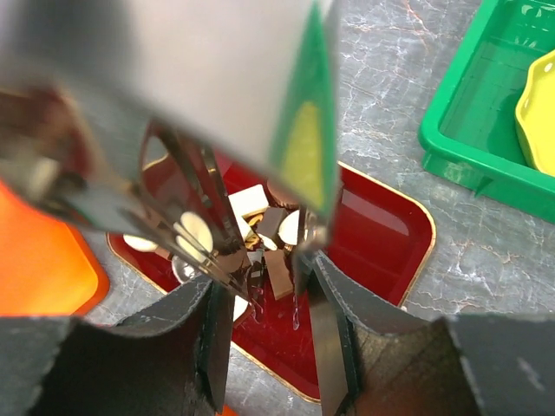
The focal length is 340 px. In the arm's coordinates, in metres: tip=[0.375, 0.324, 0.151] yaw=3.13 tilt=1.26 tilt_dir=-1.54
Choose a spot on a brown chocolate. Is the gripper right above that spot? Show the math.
Brown chocolate: at (278, 272)
Spot straight below the gripper: (293, 296)
Gap right in the picture ~ -0.010 m
Gap up in the picture ~ 0.017 m
Picture right, in the arm's axes = (cos(yaw), sin(yaw)) = (cos(3.13), sin(3.13)) = (-1.000, 0.012)
Picture up, in the arm's axes = (-sin(yaw), cos(yaw)) = (-0.012, -1.000)
Move = gap right * picture right + gap up * picture up = -0.010 * (-1.000, 0.012) + 0.017 * (-0.012, -1.000) = (0.010, -0.017) m
New position = tip + move = (0.375, 0.324) + (0.010, -0.017) = (0.385, 0.307) m
Distance to move = sqrt(0.010**2 + (-0.017)**2) = 0.01972 m
Lined up (within 0.02 m)? 0.01972 < 0.02, so yes
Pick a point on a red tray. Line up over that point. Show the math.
Red tray: at (384, 237)
Spot straight below the gripper: (293, 296)
Gap right in the picture ~ 0.075 m
Gap up in the picture ~ 0.045 m
Picture right, in the arm's axes = (cos(yaw), sin(yaw)) = (cos(3.13), sin(3.13)) = (-1.000, 0.012)
Picture up, in the arm's axes = (-sin(yaw), cos(yaw)) = (-0.012, -1.000)
Move = gap right * picture right + gap up * picture up = 0.075 * (-1.000, 0.012) + 0.045 * (-0.012, -1.000) = (-0.076, -0.044) m
New position = tip + move = (0.375, 0.324) + (-0.076, -0.044) = (0.299, 0.280) m
Distance to move = sqrt((-0.076)**2 + (-0.044)**2) = 0.088 m
Lined up to begin with (within 0.02 m)? 0.088 >= 0.02, so no
